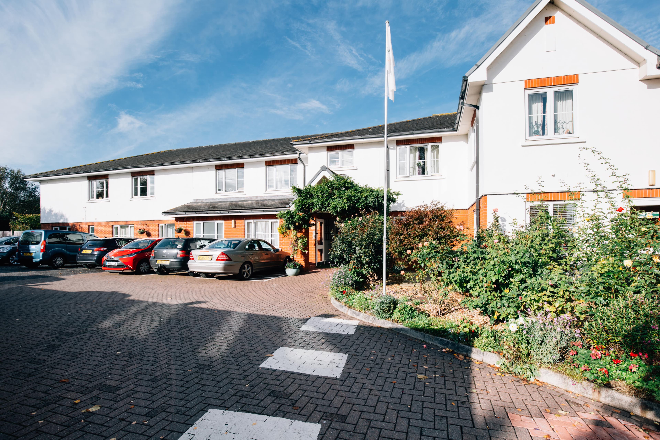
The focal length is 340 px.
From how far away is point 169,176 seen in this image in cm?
2117

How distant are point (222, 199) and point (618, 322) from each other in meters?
18.9

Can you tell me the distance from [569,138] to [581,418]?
8680 millimetres

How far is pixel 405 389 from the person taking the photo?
3.98 metres

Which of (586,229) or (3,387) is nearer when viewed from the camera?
(3,387)

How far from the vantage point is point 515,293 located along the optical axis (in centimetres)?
530

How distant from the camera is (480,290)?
5.73 meters

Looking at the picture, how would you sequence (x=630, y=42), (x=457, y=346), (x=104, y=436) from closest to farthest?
(x=104, y=436), (x=457, y=346), (x=630, y=42)

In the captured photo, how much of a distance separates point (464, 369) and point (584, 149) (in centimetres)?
836

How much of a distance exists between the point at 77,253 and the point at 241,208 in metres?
8.06

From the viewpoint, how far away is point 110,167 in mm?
22531

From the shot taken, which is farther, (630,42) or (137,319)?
(630,42)

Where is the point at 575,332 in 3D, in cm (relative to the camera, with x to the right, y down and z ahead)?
(330, 151, 455)

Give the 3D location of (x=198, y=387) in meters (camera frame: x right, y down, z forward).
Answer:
(-1.55, 1.98, 4.00)

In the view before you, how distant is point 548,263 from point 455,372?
257cm

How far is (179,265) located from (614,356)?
43.4ft

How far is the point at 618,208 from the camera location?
4984mm

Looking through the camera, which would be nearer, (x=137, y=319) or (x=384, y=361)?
(x=384, y=361)

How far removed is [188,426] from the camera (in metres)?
3.21

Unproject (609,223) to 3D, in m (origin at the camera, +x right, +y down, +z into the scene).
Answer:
(4.30, 0.06, 5.20)

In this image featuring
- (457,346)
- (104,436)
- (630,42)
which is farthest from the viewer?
(630,42)

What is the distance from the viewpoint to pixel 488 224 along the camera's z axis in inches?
398

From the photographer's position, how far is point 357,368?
4.59 m
